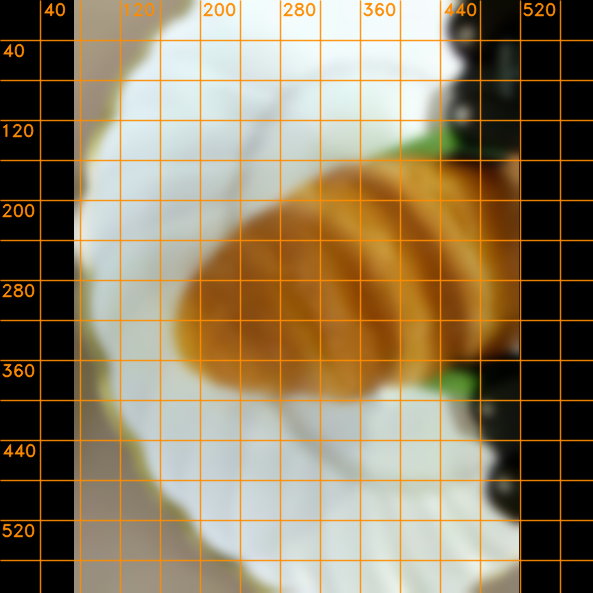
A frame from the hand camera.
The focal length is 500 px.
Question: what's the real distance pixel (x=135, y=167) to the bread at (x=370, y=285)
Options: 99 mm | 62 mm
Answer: 62 mm

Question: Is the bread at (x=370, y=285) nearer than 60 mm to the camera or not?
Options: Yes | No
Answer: No

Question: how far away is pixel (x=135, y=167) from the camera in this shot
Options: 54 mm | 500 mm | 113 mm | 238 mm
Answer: 113 mm

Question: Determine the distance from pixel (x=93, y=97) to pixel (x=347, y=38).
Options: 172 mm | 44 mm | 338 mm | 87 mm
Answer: 87 mm

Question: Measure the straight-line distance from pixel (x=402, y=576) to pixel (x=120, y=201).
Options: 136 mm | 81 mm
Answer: 136 mm

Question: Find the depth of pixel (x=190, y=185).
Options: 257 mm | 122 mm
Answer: 122 mm

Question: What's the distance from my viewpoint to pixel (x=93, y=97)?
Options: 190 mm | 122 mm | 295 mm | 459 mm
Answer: 122 mm

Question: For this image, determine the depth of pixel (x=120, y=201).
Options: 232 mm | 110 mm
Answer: 110 mm

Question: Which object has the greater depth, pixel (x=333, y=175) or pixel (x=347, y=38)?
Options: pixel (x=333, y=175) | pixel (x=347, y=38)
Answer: pixel (x=347, y=38)

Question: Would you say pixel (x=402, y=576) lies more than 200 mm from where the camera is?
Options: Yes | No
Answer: No

